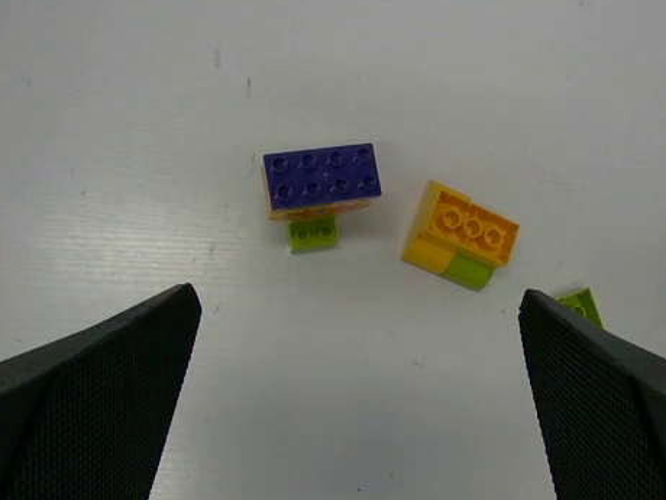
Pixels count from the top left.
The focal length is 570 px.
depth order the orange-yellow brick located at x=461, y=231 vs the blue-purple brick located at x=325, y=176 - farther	the orange-yellow brick
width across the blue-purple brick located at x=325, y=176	3.1 centimetres
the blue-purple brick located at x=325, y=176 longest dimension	6.3 centimetres
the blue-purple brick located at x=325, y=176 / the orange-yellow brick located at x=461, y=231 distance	11.4 centimetres
